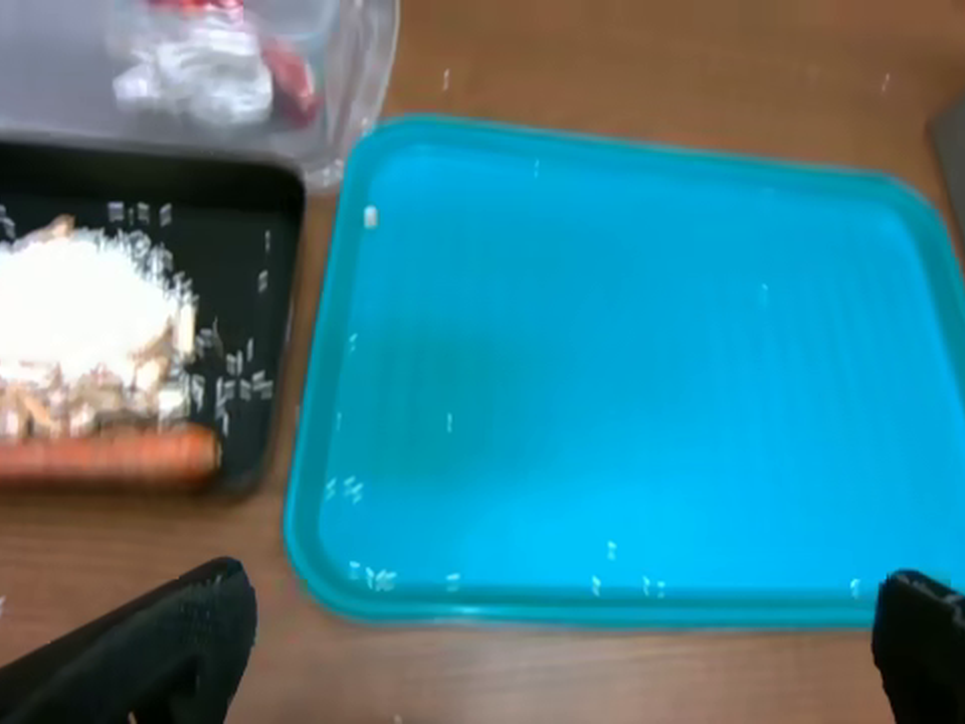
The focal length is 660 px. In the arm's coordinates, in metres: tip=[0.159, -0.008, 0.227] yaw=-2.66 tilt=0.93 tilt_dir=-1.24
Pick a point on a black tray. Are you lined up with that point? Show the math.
Black tray: at (232, 234)
Going straight down, the gripper lands at: (464, 658)
Offset right in the image ≈ -0.149 m
Offset up in the image ≈ 0.219 m
Image right, in the arm's axes = (cos(yaw), sin(yaw)) = (cos(-2.66), sin(-2.66)) = (-0.886, -0.463)
Image up, in the arm's axes = (-sin(yaw), cos(yaw)) = (0.463, -0.886)
Move = offset right × image right + offset up × image up = -0.149 × (-0.886, -0.463) + 0.219 × (0.463, -0.886) = (0.233, -0.125) m
Target = tip + move = (0.159, -0.008) + (0.233, -0.125) = (0.392, -0.133) m
Length of the move = √(0.233² + (-0.125)²) = 0.264 m
Lined up (within 0.02 m)? 0.264 ≥ 0.02, so no
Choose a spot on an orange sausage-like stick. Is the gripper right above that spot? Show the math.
Orange sausage-like stick: at (137, 461)
Going straight down, the gripper lands at: (464, 658)
Offset right in the image ≈ -0.151 m
Offset up in the image ≈ 0.076 m
Image right, in the arm's axes = (cos(yaw), sin(yaw)) = (cos(-2.66), sin(-2.66)) = (-0.886, -0.463)
Image up, in the arm's axes = (-sin(yaw), cos(yaw)) = (0.463, -0.886)
Move = offset right × image right + offset up × image up = -0.151 × (-0.886, -0.463) + 0.076 × (0.463, -0.886) = (0.169, 0.003) m
Target = tip + move = (0.159, -0.008) + (0.169, 0.003) = (0.328, -0.005) m
Length of the move = √(0.169² + 0.003²) = 0.169 m
Lined up (within 0.02 m)? 0.169 ≥ 0.02, so no
